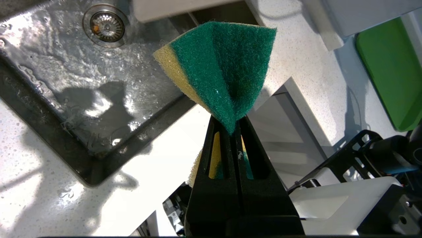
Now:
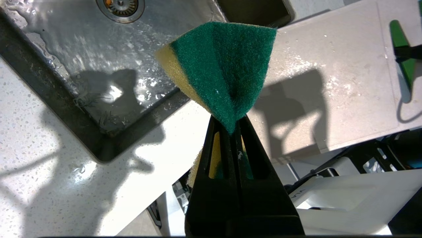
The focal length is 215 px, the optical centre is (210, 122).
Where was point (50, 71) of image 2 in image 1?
[37, 96]
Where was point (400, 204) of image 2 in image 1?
[368, 211]
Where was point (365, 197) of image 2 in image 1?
[340, 206]
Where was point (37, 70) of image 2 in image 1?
[25, 97]
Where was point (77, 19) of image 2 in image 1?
[64, 46]
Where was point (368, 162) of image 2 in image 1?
[348, 171]
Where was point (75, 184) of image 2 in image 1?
[63, 209]
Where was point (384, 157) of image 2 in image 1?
[362, 166]
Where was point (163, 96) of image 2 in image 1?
[150, 116]
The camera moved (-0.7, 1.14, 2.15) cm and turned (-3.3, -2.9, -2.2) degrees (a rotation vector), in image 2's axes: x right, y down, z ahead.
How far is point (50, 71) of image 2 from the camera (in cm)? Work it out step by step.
In image 1: (37, 96)
Lens distortion: small
With the camera's turn undone = (37, 96) rotated by (3.3, 2.9, 2.2) degrees = (54, 78)
Shift in y = 78 - 71 = 7 px, too small to triangulate
Depth by eye ~ 40.7 cm
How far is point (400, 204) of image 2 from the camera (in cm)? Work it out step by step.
In image 1: (368, 211)
Lens distortion: small
With the camera's turn undone = (368, 211) rotated by (3.3, 2.9, 2.2) degrees = (378, 206)
Shift in x = 378 - 400 = -22 px
Pixels from centre = 378 - 210 = 168 px
Depth = (focal length * move right - pixels from centre * move ahead) / shift = (215 * (-0.7) - 168 * 2.15) / (-22) = (-150.5 - 361.2) / (-22) = -511.7 / (-22) = 23.3 cm
